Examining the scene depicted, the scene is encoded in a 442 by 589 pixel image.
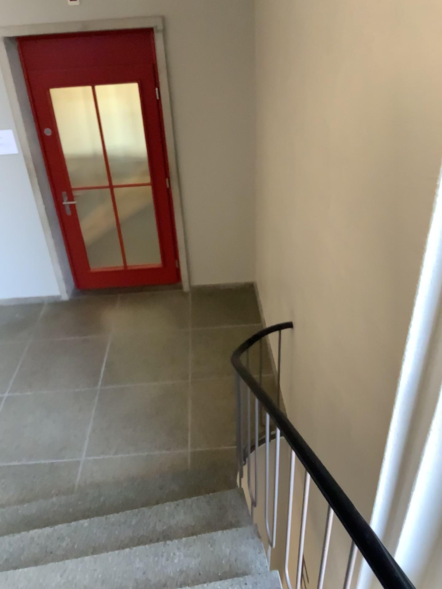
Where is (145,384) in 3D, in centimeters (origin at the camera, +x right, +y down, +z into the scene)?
(-60, 77, 394)

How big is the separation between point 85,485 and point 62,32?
10.9 ft

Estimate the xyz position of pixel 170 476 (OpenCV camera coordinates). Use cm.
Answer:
(-31, 119, 311)

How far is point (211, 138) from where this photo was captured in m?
4.25

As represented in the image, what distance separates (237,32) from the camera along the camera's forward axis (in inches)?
151

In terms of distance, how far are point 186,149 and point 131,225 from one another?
97 cm

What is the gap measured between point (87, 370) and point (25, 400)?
0.53m

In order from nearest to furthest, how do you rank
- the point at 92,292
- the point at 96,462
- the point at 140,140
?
the point at 96,462 < the point at 140,140 < the point at 92,292

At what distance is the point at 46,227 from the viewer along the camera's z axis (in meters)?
4.60

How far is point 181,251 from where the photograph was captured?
4.82 meters

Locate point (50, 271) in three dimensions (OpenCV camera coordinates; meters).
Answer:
(-1.64, -0.16, 4.77)

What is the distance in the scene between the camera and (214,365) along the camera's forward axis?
13.4ft

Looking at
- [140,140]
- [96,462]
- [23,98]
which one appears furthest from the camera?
[140,140]

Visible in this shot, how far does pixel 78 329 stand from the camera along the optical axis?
4.58 metres

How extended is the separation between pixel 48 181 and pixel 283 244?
245cm

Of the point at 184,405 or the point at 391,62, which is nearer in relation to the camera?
the point at 391,62

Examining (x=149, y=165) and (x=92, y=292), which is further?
(x=92, y=292)

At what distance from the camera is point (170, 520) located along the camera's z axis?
8.64 feet

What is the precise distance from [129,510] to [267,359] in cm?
118

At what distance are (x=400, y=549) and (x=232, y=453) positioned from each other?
1.66 metres

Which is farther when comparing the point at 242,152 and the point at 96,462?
the point at 242,152

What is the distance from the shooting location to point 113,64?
4.03 meters

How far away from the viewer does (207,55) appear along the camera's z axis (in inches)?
153
